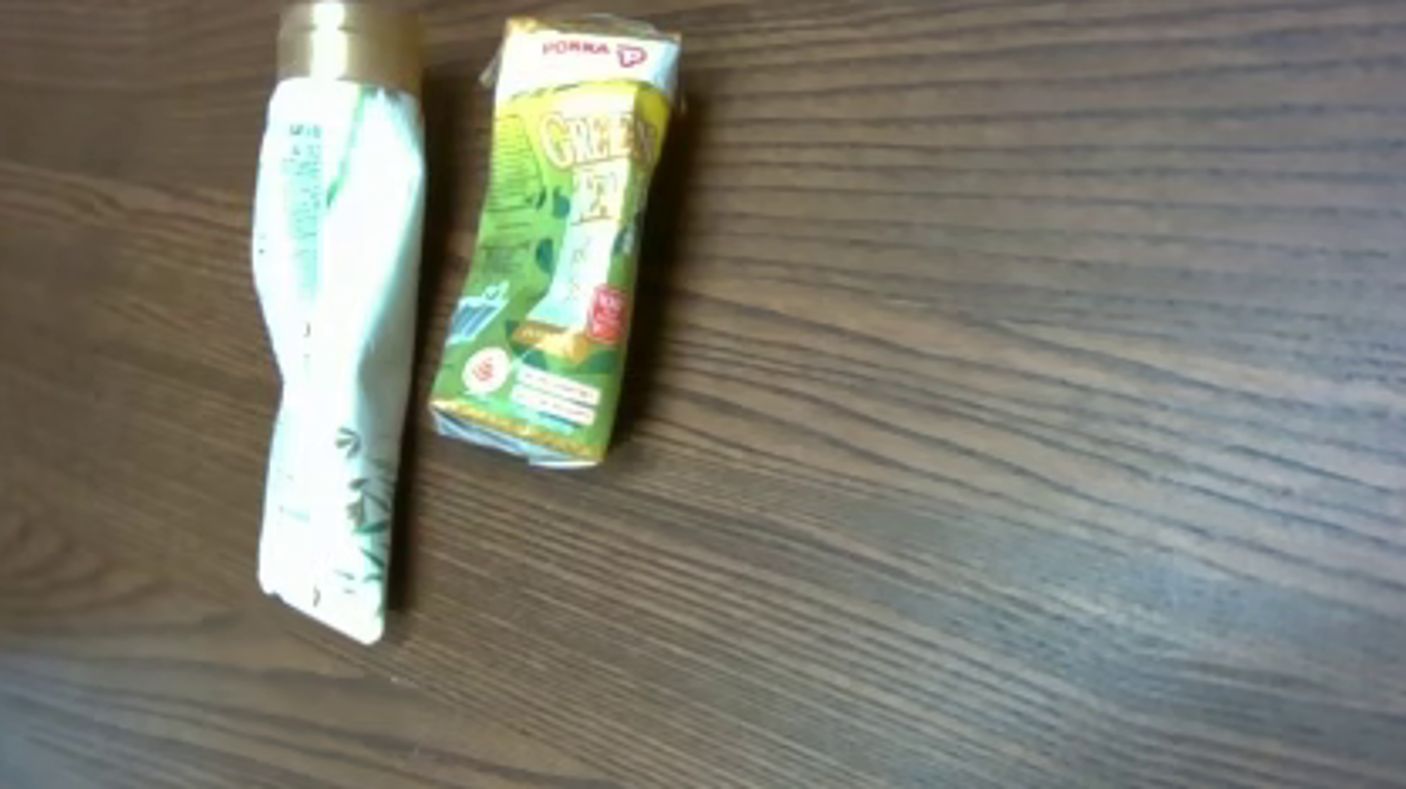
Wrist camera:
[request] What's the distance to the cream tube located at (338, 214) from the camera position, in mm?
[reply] 366 millimeters
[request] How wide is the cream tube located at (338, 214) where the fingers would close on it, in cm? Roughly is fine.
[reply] 5 centimeters
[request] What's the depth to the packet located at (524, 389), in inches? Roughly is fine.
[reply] 13 inches
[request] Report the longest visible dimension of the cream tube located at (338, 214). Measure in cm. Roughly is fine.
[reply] 21 centimeters
